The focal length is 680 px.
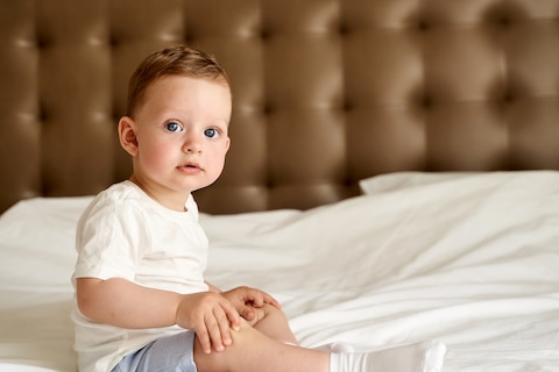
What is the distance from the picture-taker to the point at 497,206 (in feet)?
5.73

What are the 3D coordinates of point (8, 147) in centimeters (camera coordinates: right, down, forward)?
(-88, -13, 218)

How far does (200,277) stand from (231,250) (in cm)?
61

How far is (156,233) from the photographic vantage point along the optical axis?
1059 mm

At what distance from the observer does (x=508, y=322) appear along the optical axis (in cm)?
125

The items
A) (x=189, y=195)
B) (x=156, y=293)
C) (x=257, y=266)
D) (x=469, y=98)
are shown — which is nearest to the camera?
(x=156, y=293)

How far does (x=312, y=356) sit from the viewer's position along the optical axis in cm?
94

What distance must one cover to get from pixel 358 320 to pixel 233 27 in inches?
46.8

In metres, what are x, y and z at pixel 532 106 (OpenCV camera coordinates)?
(0.76, -0.24, 2.08)

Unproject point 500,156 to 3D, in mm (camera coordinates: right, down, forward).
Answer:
(670, -90, 2095)

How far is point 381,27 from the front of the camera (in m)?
2.13

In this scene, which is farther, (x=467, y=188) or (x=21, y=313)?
(x=467, y=188)

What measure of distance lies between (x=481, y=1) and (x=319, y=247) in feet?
3.09

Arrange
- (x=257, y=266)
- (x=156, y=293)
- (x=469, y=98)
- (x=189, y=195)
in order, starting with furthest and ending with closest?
(x=469, y=98), (x=257, y=266), (x=189, y=195), (x=156, y=293)

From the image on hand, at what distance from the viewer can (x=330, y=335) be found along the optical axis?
1.18m

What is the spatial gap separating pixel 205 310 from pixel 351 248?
880mm

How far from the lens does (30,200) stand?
2029 millimetres

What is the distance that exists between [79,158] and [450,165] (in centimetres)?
117

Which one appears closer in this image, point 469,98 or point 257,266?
point 257,266

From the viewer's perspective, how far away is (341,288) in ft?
5.01

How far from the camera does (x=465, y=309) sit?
4.23 ft

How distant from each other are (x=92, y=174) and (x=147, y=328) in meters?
1.30
